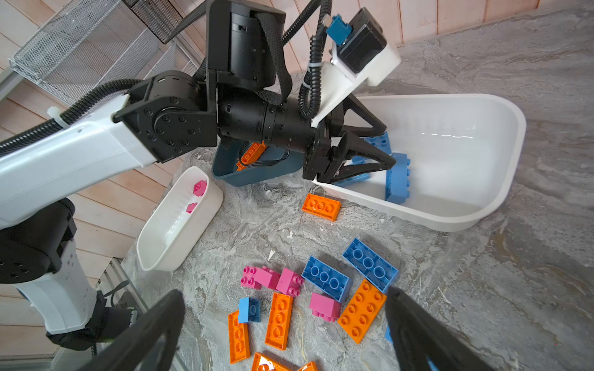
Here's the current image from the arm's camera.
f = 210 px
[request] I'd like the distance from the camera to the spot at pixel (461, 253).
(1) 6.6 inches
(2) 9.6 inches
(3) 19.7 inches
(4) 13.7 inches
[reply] 2
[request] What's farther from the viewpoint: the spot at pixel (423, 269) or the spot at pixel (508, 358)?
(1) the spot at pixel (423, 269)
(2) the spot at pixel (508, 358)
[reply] 1
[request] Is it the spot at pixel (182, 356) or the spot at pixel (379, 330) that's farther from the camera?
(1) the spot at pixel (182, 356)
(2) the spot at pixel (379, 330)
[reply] 1
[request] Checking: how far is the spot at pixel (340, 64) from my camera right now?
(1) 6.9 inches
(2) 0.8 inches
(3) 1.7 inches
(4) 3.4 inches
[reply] 1
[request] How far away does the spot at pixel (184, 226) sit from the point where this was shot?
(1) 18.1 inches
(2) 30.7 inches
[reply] 1
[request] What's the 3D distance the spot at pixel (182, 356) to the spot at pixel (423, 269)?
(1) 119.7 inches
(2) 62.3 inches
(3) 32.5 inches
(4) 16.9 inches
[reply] 4
